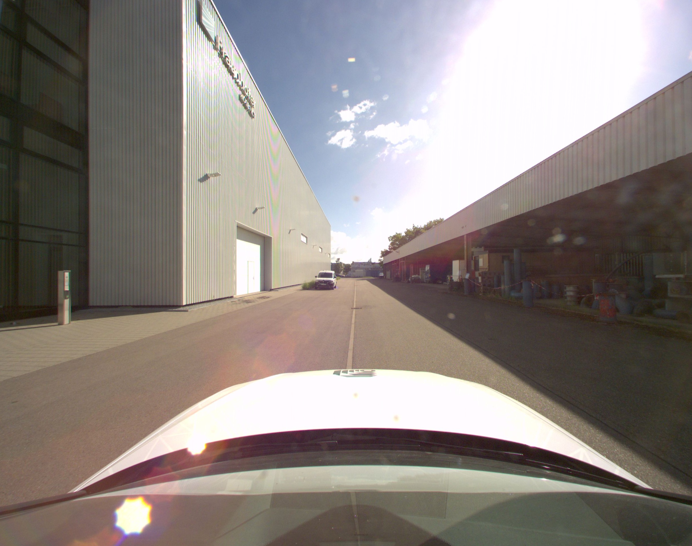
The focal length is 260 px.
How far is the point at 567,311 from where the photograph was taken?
28.4 feet

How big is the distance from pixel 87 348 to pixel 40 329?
354 cm

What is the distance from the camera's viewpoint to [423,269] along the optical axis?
114ft

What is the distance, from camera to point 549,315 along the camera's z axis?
26.6 ft

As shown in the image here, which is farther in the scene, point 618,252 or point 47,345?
point 618,252

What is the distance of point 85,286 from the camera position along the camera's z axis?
10449 mm

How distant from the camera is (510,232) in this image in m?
23.9

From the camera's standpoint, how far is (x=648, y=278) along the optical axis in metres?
8.95

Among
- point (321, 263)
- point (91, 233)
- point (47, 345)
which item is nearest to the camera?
point (47, 345)

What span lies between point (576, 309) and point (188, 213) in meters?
14.8

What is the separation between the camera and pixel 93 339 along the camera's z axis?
221 inches

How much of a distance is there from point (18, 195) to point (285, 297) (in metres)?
11.9

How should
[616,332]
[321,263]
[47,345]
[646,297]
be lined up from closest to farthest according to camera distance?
[47,345] → [616,332] → [646,297] → [321,263]

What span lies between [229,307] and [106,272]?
16.1 ft

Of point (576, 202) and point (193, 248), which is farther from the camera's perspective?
point (576, 202)

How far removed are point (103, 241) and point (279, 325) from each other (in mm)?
8836

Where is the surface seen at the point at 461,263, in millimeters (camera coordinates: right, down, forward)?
(9094, -692, 21303)

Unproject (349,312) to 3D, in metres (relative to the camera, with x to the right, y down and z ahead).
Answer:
(-0.07, 1.65, 10.51)

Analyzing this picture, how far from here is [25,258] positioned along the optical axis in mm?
8441

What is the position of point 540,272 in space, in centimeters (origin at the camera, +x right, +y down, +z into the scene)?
(1160, 9, 1585)

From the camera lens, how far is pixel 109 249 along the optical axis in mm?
10443

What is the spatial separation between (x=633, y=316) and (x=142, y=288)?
1667cm

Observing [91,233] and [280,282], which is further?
[280,282]
